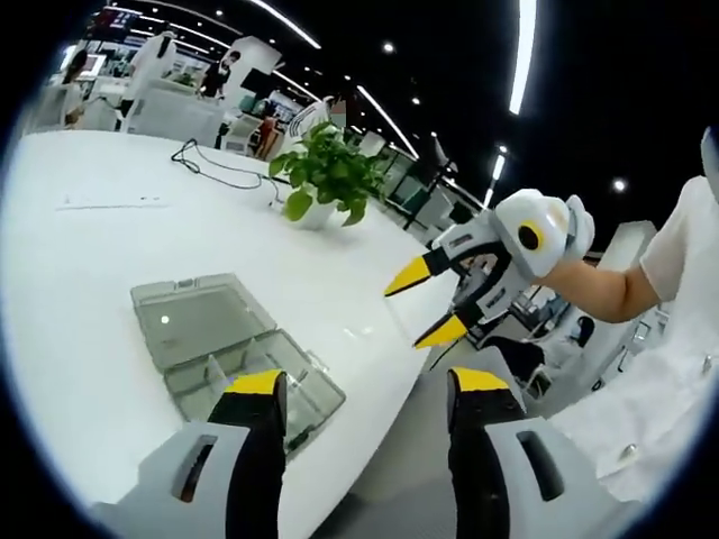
Roughly how far is the surface at [270, 319] from the surface at [248, 190] in the actual scene (centimetres)? A rough figure will do. Number only. 57
The surface at [429, 372] and the surface at [248, 190]: which is further from the camera? surface at [248, 190]
i need the depth for the surface at [270, 319]
(in centimetres) A rough figure will do. Number only. 28
please estimate depth for the surface at [193, 316]
(in centimetres) A rough figure will do. Number only. 22
Is the surface at [562, 316] less than 390 centimetres from the camera? Write 1 for yes and 0 for no. 1
What distance is there between the surface at [510, 404] and the surface at [433, 416] (centimetres)? A rough figure will do. Number only. 27
Could you estimate how far the surface at [433, 416] is from the camera (centimetres)? A rough figure will do. Number only. 28
